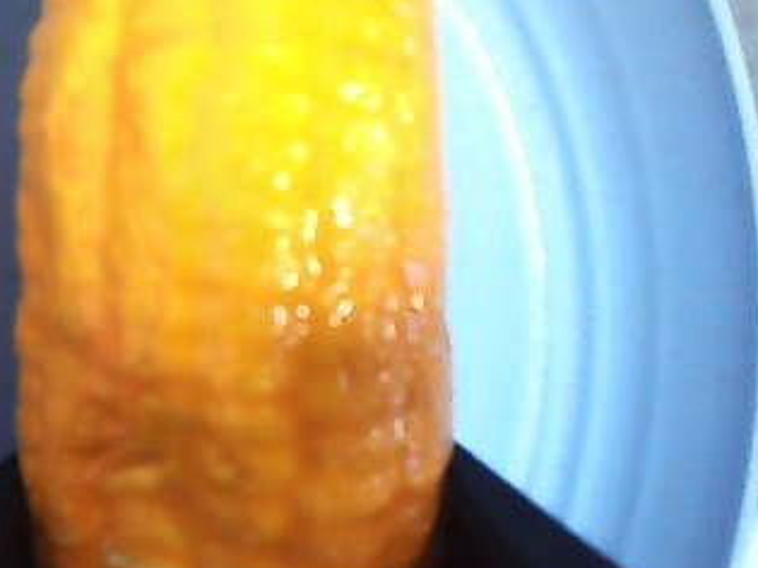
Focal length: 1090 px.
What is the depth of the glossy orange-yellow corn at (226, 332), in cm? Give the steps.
Actual size ≈ 4.4 cm
Endpoints: (18, 332), (443, 332)
Size in the image = 443 - 18 = 425 px
Distance from the camera = focal length × actual size / size in the image = 1090 × 4.4 / 425 = 11.3 cm
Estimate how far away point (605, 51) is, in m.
0.183
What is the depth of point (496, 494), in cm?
10.6
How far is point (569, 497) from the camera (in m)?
0.185
